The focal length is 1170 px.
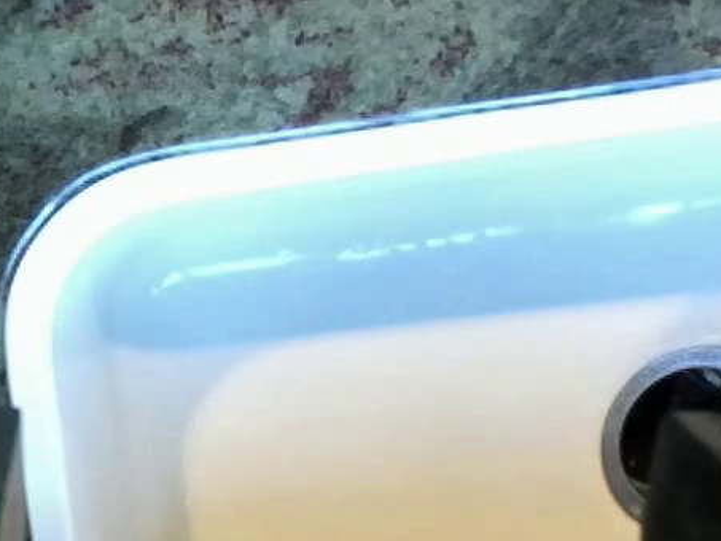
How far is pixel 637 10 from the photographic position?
45.0 centimetres

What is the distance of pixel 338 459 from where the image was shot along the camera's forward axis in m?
0.68

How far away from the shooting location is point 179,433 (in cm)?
65.3

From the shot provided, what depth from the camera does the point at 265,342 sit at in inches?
25.88

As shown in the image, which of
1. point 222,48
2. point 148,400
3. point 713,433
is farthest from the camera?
point 148,400

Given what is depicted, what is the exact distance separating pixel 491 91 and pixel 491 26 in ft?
0.07

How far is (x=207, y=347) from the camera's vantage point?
0.65m

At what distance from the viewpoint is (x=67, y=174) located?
417 mm

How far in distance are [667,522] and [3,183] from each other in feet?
1.01

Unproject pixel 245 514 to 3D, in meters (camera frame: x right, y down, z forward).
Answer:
(-0.066, 0.141, 0.671)

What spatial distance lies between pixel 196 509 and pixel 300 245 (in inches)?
6.47

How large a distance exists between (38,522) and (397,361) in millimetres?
288

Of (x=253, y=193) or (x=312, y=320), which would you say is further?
(x=312, y=320)

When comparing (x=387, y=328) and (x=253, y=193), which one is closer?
(x=253, y=193)

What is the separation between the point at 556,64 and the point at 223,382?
11.35 inches

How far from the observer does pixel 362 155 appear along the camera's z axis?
44.1 centimetres

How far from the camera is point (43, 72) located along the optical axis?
1.350 ft

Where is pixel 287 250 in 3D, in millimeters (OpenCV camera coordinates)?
(-41, -11, 646)

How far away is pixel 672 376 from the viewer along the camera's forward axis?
0.71m

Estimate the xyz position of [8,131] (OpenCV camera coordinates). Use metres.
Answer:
(-0.127, -0.051, 0.411)

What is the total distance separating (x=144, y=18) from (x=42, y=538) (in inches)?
7.79

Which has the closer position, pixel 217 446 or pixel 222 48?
pixel 222 48

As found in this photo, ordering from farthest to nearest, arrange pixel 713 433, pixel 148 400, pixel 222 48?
pixel 148 400 → pixel 222 48 → pixel 713 433
